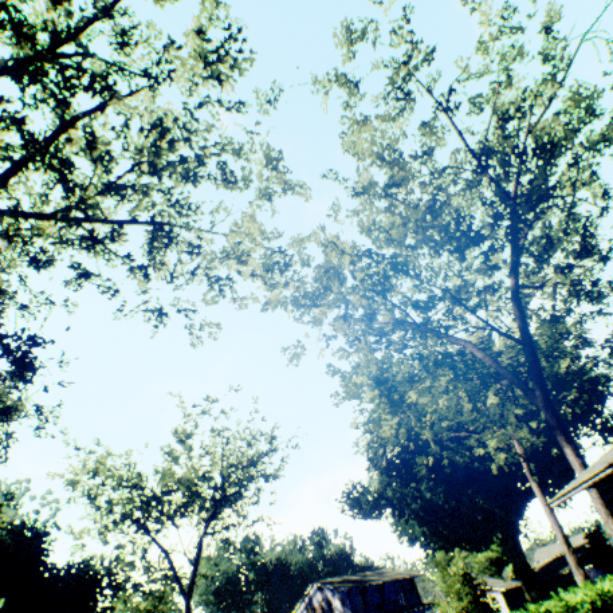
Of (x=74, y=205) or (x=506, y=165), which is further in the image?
(x=506, y=165)

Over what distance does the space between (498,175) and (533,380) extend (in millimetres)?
8466

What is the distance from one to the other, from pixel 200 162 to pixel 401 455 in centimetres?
3697

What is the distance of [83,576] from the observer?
131 feet

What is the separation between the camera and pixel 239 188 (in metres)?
18.2

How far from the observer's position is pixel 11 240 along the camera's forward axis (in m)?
14.3

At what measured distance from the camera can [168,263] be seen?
648 inches

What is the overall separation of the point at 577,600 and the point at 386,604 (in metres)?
32.7

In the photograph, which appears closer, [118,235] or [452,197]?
[118,235]

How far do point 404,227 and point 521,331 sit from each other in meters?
6.81

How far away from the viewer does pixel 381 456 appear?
140 ft

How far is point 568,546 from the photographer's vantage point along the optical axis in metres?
25.6

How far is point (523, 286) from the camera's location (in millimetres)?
18193

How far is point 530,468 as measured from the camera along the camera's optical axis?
95.1ft

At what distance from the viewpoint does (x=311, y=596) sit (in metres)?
46.6

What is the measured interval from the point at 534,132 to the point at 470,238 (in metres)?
5.57

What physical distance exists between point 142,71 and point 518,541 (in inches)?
2115

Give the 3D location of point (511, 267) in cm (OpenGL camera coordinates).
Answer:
(908, 163, -1877)

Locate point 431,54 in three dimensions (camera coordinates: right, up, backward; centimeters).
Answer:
(439, 865, -1564)

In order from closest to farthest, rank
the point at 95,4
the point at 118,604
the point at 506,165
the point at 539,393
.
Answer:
the point at 95,4
the point at 539,393
the point at 506,165
the point at 118,604

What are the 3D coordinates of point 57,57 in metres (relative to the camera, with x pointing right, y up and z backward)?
(-6.13, 6.08, -11.53)

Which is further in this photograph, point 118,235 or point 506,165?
point 506,165

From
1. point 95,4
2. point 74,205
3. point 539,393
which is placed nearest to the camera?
point 74,205
